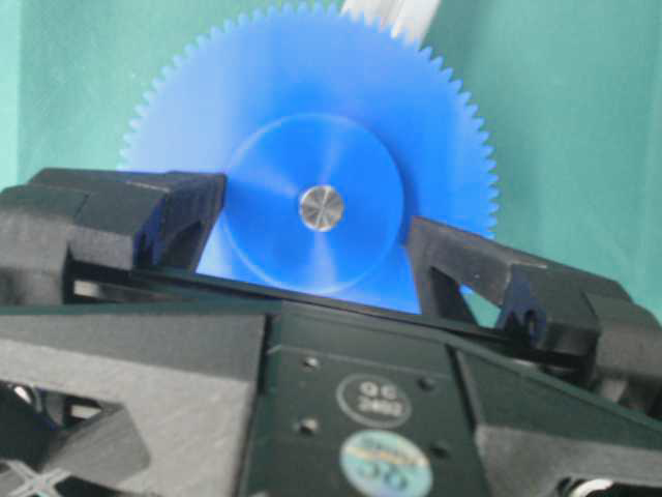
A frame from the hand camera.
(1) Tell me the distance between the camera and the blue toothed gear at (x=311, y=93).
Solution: approximately 0.173 metres
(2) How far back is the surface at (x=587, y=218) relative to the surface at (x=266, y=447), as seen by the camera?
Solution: approximately 0.175 metres
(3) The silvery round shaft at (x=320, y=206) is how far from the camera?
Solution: approximately 0.175 metres
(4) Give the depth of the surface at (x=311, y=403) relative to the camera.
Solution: approximately 0.082 metres
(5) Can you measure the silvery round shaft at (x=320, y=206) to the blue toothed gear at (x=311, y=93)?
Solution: approximately 0.029 metres
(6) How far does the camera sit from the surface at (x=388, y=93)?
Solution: approximately 0.174 metres
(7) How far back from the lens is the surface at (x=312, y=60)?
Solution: approximately 0.172 metres
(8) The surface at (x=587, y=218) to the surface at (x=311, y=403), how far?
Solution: approximately 0.197 metres
